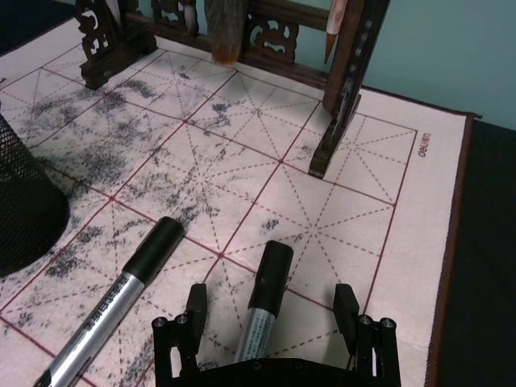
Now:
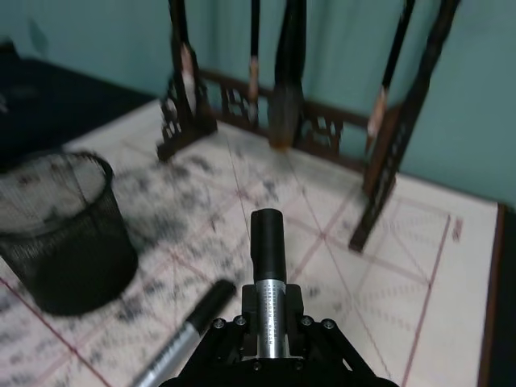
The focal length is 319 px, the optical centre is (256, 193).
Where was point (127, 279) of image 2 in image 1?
[57, 229]
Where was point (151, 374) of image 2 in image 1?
[88, 334]
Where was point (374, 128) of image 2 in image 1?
[334, 23]
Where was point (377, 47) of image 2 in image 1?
out of view
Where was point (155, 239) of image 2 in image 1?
[87, 179]
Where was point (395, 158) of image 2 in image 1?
[359, 66]
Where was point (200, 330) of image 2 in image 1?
[143, 279]
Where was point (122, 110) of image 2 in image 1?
[35, 26]
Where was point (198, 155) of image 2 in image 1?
[135, 77]
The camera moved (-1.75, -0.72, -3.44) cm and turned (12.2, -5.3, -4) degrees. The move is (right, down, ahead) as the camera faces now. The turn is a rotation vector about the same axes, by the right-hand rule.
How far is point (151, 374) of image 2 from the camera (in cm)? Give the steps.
In image 1: (88, 334)
Lens distortion: small
With the camera's turn undone = (88, 334) rotated by (-12.2, 5.3, 4) degrees = (94, 403)
Shift in x = 94 - 151 = -57 px
Pixels from centre = 94 - 256 = -162 px
Depth = (focal length * move right - pixels from centre * move ahead) / shift = (319 * (-1.75) - (-162) * (-3.44)) / (-57) = (-558.25 - 557.28) / (-57) = -1115.53 / (-57) = 19.6 cm
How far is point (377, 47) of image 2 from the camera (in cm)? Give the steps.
In image 1: out of view, so can't triangulate
Estimated depth: about 33.1 cm
